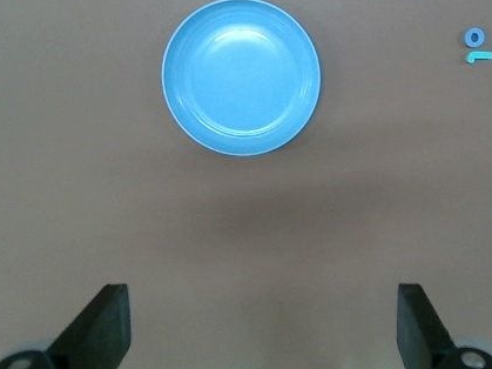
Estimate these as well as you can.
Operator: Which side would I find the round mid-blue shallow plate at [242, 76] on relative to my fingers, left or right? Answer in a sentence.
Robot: The lateral correction needed for the round mid-blue shallow plate at [242, 76] is to the left.
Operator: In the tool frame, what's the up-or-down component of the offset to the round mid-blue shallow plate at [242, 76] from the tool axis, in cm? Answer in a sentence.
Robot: To line the gripper up with the round mid-blue shallow plate at [242, 76] in its own frame, it must move 8.2 cm up.
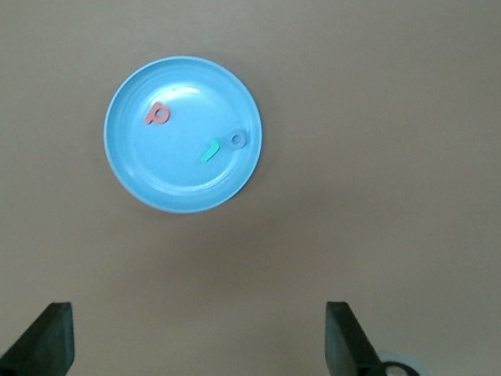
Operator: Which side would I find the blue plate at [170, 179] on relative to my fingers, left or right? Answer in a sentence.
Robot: The lateral correction needed for the blue plate at [170, 179] is to the left.
